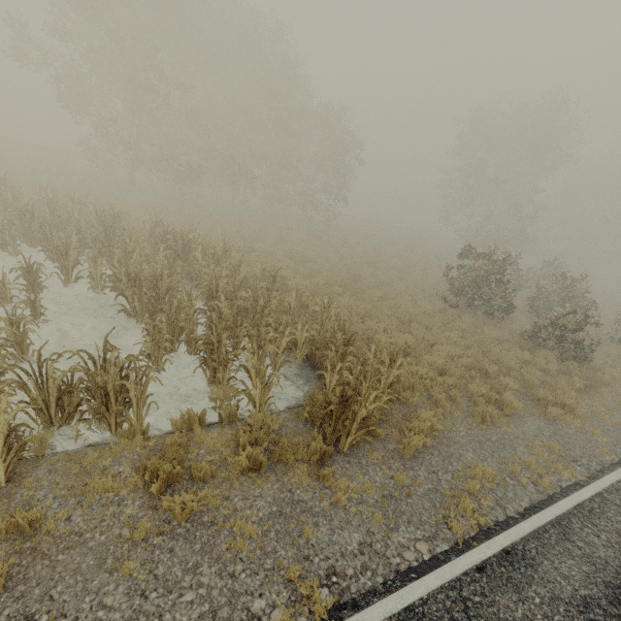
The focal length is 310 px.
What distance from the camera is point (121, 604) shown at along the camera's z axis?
3377 mm

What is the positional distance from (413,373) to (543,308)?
1477 cm

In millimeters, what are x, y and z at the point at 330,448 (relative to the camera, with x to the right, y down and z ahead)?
(361, 2512, 5641)

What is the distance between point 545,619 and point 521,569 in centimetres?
60

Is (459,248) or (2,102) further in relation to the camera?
(2,102)

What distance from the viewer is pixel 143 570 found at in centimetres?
369

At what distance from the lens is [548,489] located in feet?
21.1

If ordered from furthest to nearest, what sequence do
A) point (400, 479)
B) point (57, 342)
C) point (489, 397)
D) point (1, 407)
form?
point (489, 397)
point (57, 342)
point (400, 479)
point (1, 407)

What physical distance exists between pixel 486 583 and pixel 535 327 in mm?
12773

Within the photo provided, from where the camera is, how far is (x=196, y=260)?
11.7 meters

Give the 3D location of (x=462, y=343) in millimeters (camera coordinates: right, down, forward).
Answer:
(6117, 1309, 12508)

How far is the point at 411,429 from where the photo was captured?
6.75 meters

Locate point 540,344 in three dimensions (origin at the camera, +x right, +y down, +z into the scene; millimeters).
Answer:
(10744, 1606, 14477)

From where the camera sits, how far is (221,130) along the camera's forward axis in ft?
96.5

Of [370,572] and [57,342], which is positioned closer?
[370,572]

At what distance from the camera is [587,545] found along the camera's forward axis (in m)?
5.23

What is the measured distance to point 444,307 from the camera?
1688 cm

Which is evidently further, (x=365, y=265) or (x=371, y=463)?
(x=365, y=265)

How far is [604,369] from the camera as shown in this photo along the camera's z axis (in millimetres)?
13172

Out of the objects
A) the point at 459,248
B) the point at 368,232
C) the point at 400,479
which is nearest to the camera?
the point at 400,479

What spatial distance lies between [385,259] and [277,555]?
79.1 ft

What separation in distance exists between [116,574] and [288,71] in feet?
112

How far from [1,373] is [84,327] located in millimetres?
4340
